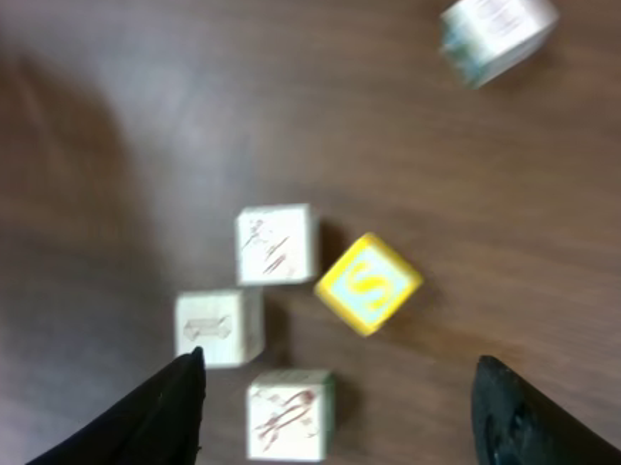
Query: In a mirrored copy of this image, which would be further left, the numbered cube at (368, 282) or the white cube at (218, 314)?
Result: The numbered cube.
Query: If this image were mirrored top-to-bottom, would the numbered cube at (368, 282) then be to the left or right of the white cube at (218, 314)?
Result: Right.
